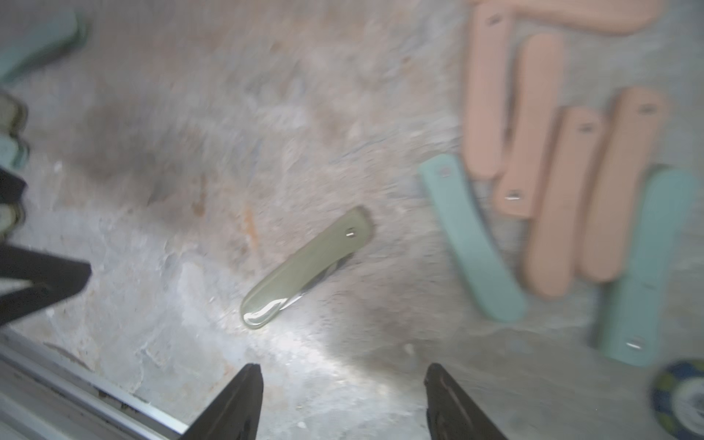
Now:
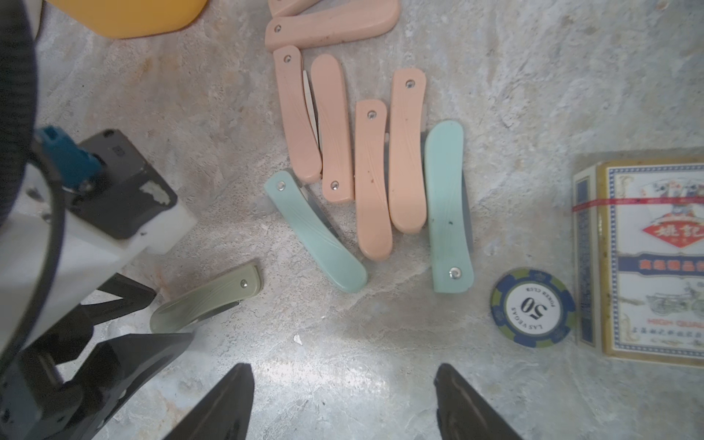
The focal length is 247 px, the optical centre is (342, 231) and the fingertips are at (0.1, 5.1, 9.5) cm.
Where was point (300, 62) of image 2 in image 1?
[507, 30]
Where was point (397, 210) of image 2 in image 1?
[591, 253]
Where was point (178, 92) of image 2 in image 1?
[326, 8]
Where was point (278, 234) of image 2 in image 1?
[415, 224]
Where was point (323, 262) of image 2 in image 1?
[478, 279]
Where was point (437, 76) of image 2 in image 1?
[673, 111]
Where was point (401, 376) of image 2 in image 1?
[523, 426]
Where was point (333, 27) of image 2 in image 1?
[566, 5]
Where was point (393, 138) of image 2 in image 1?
[606, 166]
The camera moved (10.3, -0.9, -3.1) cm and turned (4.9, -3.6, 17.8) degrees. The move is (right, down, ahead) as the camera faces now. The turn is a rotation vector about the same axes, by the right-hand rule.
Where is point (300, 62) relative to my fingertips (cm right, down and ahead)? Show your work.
Match in image 1: (507, 30)
Lens distortion: small
Corrected for the turn = (507, 30) rotated by (-4.9, 3.6, -17.8) degrees = (452, 16)
Disparity in x = 452 - 300 = 152 px
Pixels from centre = 452 - 342 = 110 px
Depth = (focal length * move right - pixels from centre * move ahead) / disparity = (247 * 10.3 - 110 * (-3.1)) / 152 = (2544.1 - (-341)) / 152 = 2885.1 / 152 = 19.0 cm
Right of the camera ~ -3.2 cm
Down from the camera ~ -12.2 cm
Offset = (right, down, depth) - fingertips = (-3.2, -12.2, 19.0) - (0.1, 5.1, 9.5) = (-3.3, -17.3, 9.5) cm
Between the fingers? no
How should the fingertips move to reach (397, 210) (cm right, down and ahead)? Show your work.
Match in image 1: (591, 253)
Lens distortion: small
Corrected for the turn = (591, 253) rotated by (-4.9, 3.6, -17.8) degrees = (621, 191)
Disparity in x = 621 - 397 = 224 px
Pixels from centre = 621 - 342 = 279 px
Depth = (focal length * move right - pixels from centre * move ahead) / disparity = (247 * 10.3 - 279 * (-3.1)) / 224 = (2544.1 - (-864.9)) / 224 = 3409 / 224 = 15.2 cm
Right of the camera = (x - centre x) * depth / focal length = (397 - 342) * 15.2 / 247 = 3.4 cm
Down from the camera = (y - centre y) * depth / focal length = (210 - 231) * 15.2 / 247 = -1.3 cm
Offset = (right, down, depth) - fingertips = (3.4, -1.3, 15.2) - (0.1, 5.1, 9.5) = (3.3, -6.4, 5.7) cm
Between the fingers? no
